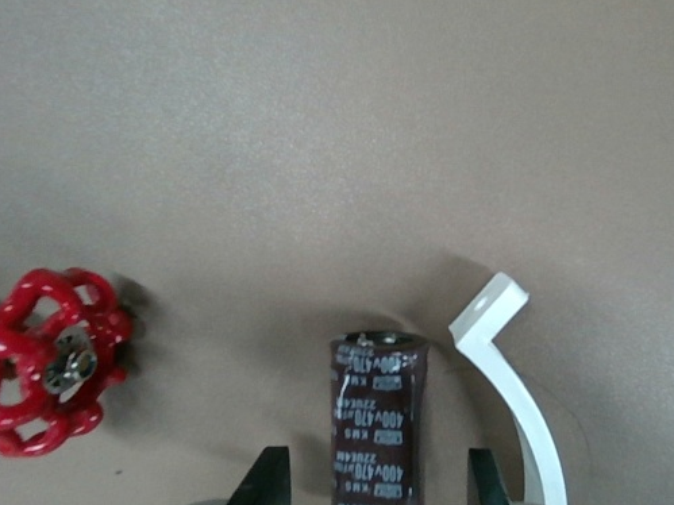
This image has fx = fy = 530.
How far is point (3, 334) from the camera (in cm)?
12.2
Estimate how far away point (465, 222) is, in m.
0.172
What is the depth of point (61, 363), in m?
0.138
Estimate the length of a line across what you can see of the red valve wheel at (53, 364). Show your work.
Physical size ≈ 4.7 cm
Edges: (53, 272), (53, 448)
Apparent size = 448 - 272 = 176 px
